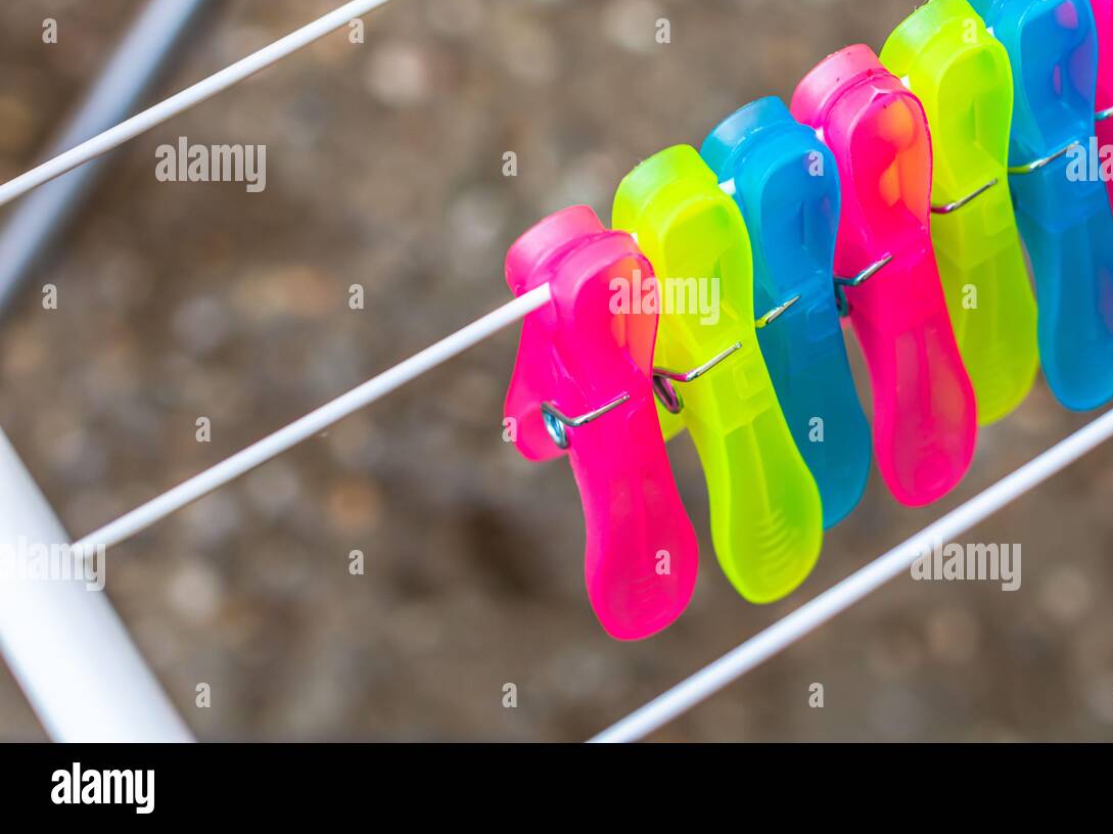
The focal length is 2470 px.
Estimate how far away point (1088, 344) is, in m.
0.411
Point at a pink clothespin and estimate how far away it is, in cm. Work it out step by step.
Position in the image: (894, 272)
Opposite edges: (850, 48), (934, 499)
Apparent size = √((934 − 850)² + (499 − 48)²) = 459 px
Real size ≈ 7.1 cm
Depth = focal length × real size / apparent size = 2470 × 7.1 / 459 = 38.2 cm
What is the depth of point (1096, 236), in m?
0.399
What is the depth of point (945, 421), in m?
0.399
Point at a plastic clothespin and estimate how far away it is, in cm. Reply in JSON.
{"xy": [1055, 180], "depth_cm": 39.2}
